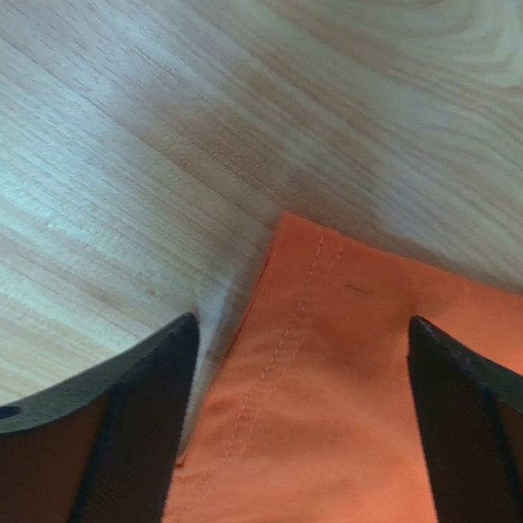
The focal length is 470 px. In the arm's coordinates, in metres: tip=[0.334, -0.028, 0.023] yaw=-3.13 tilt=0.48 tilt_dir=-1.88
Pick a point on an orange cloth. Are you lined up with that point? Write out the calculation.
Orange cloth: pixel (302, 454)
Spot straight below the gripper: (298, 316)
Error right in the image ~ 0.001 m
Error up in the image ~ -0.063 m
Image right, in the arm's axes = (cos(yaw), sin(yaw)) = (cos(-3.13), sin(-3.13)) = (-1.000, -0.012)
Image up, in the arm's axes = (-sin(yaw), cos(yaw)) = (0.012, -1.000)
Move = error right * image right + error up * image up = 0.001 * (-1.000, -0.012) + (-0.063) * (0.012, -1.000) = (-0.002, 0.063) m
New position = tip + move = (0.334, -0.028) + (-0.002, 0.063) = (0.332, 0.035) m
Length of the move = sqrt((-0.002)**2 + 0.063**2) = 0.063 m
Lined up (within 0.02 m)? 0.063 >= 0.02, so no
